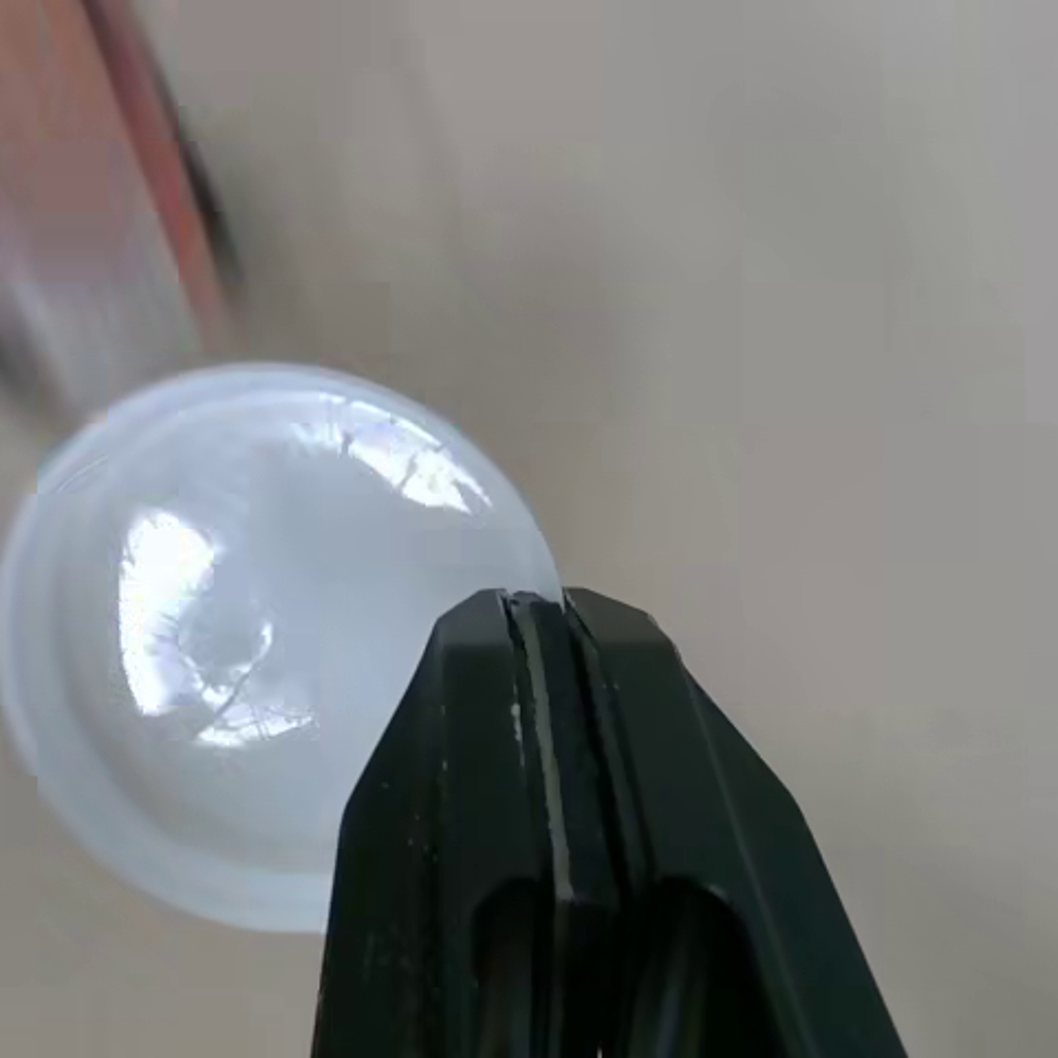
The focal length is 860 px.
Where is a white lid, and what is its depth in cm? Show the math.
Location: (232, 563)
Opposite edges: (81, 841), (398, 396)
Span in pixels = √((398 − 81)² + (841 − 396)²) = 546 px
Actual span ≈ 6.8 cm
Depth = focal length × actual span ÷ span in pixels = 860 × 6.8 ÷ 546 = 10.7 cm
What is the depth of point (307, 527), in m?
0.113
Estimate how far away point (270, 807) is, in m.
0.107
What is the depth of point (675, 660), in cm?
7.3
